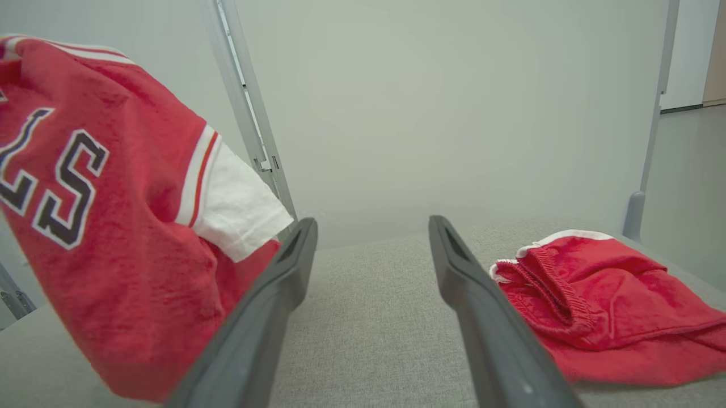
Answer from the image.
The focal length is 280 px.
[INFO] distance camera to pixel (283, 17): 62.1cm
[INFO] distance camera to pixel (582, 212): 76.2cm
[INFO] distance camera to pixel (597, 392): 20.8cm
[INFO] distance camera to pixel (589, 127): 68.7cm
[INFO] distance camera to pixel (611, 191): 74.1cm
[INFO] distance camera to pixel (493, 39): 62.8cm
